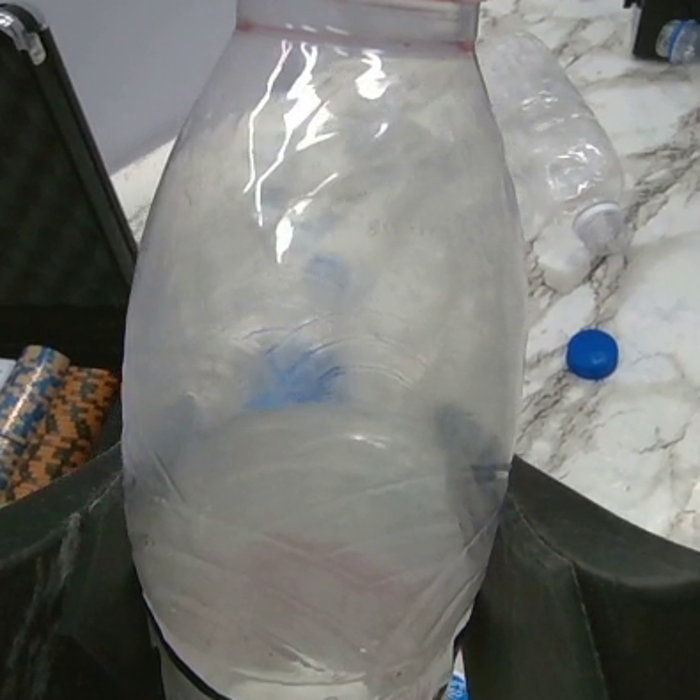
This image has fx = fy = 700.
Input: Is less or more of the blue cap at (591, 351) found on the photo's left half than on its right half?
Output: less
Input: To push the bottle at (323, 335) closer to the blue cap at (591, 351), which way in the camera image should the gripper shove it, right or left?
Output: right
